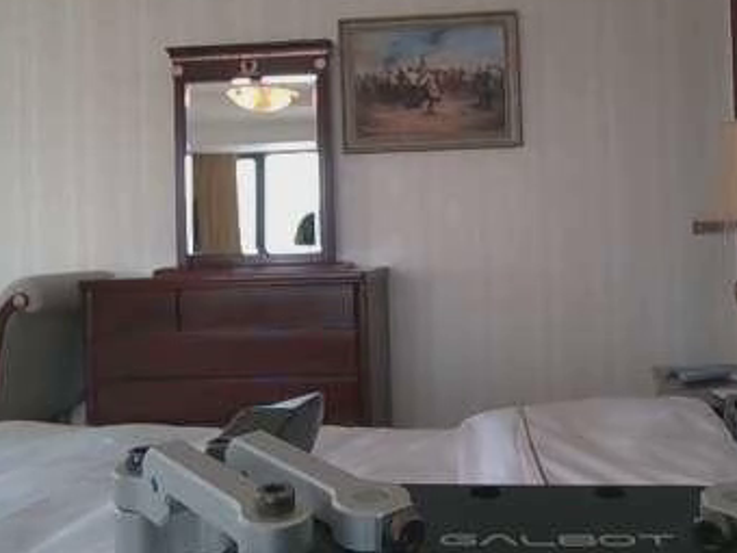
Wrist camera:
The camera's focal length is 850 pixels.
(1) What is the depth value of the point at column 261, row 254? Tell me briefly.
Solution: Looks like 3.88 meters.
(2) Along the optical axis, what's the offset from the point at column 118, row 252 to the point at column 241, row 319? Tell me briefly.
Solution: Looks like -0.58 meters.
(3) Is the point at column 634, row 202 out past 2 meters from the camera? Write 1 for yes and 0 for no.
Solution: 1
